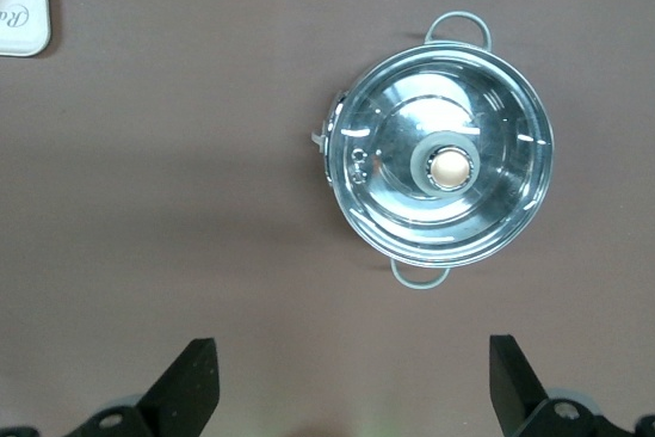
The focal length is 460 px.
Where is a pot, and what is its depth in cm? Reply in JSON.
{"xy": [438, 171], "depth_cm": 44.3}
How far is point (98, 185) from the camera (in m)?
0.616
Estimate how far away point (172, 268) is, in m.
0.642
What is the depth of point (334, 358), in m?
0.678
